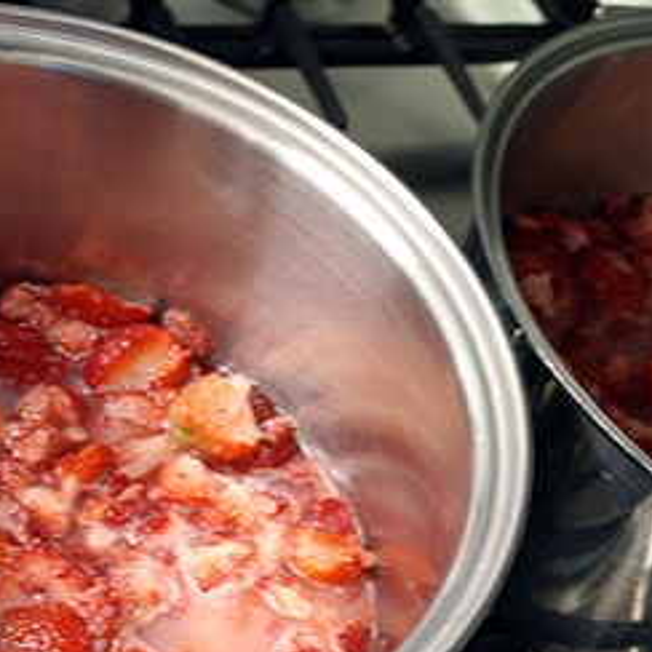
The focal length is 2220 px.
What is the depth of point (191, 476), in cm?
59.1
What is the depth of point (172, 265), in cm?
61.7
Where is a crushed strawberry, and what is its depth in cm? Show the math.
Pixel: (134, 359)
Edge pixels: (84, 367), (188, 351)
Span in pixels = √((188 - 84)² + (367 - 351)²) = 105 px
Actual span ≈ 2.9 cm
Distance = focal length × actual span / span in pixels = 2220 × 2.9 / 105 = 61.3 cm
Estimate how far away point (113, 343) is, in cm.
61.1
